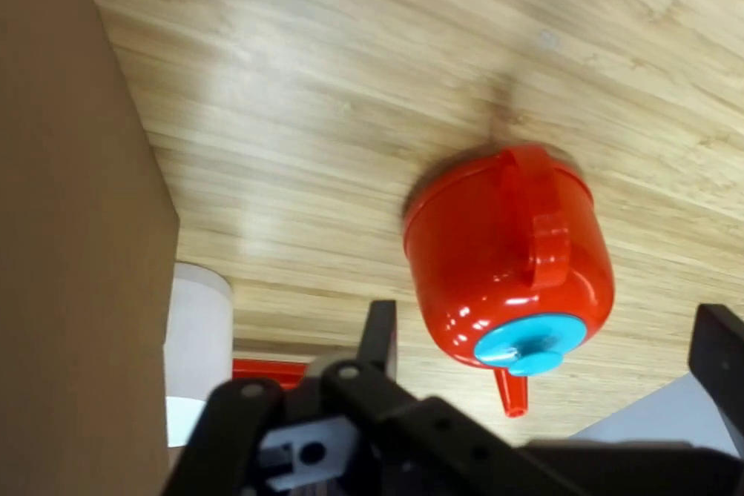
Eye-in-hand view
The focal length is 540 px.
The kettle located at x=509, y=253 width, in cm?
9.8 cm.
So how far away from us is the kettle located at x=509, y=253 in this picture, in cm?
24.7 cm.
